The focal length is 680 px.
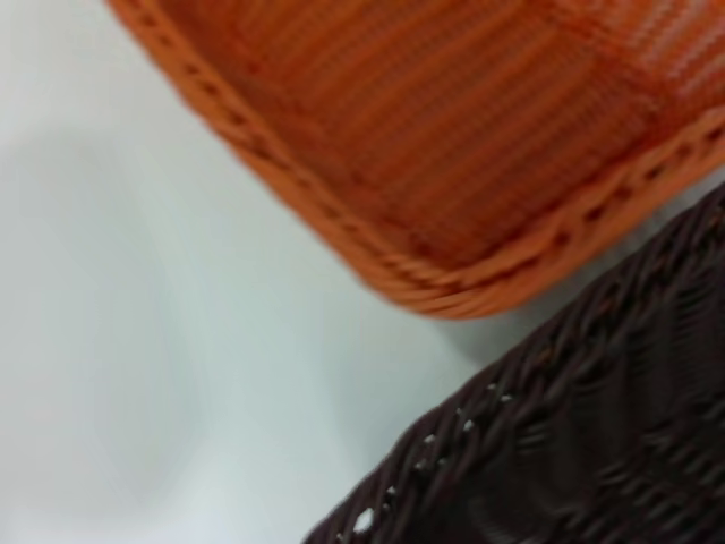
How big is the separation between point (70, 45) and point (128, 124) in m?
0.04

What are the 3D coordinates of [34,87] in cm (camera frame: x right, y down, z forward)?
(-12.9, -7.2, 26.7)

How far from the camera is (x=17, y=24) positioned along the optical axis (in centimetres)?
27.1

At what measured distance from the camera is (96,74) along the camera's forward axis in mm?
262

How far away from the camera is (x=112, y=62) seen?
260mm

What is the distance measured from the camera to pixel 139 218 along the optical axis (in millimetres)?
253

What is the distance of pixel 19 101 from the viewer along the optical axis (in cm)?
26.7

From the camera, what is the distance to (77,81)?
0.26 metres

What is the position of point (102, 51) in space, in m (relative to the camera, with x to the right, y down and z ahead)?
(-0.101, -0.084, 0.262)

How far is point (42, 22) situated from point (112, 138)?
0.191ft

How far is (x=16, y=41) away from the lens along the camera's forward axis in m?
0.27

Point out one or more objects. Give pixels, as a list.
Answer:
- orange basket (454, 149)

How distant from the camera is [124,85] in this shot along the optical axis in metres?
0.26
